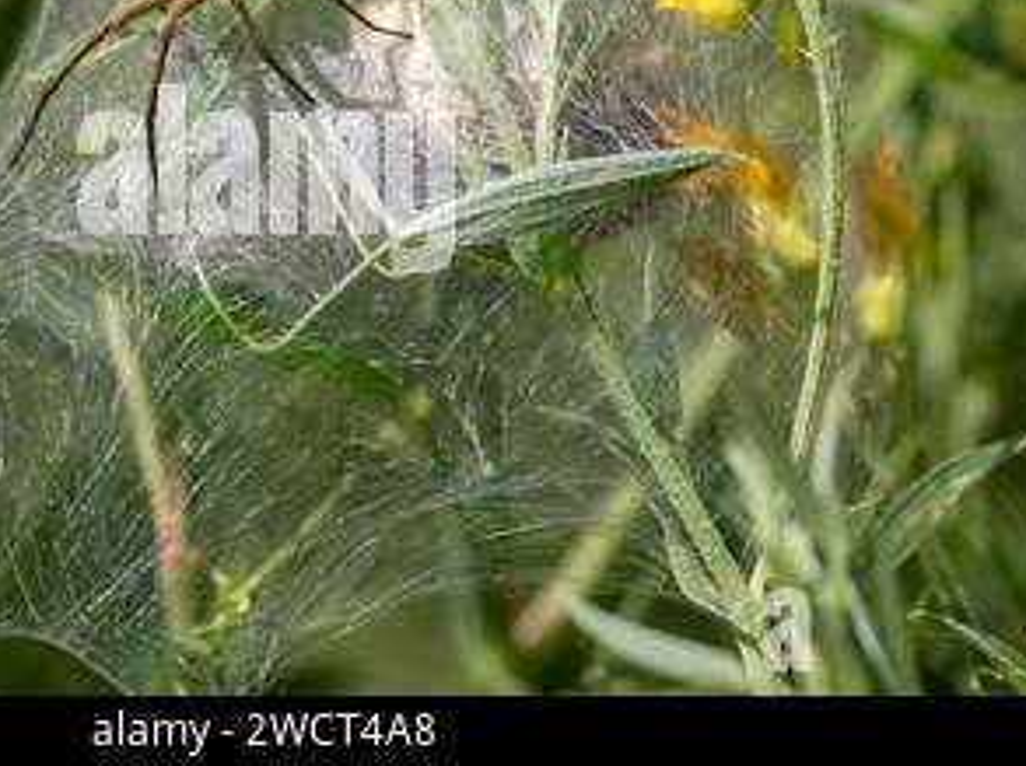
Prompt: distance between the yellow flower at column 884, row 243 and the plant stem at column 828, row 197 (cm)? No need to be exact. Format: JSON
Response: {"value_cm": 9}

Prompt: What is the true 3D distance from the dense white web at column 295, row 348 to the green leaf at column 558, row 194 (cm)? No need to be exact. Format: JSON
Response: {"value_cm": 4}

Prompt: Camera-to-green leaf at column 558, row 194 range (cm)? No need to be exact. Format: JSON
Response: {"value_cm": 35}

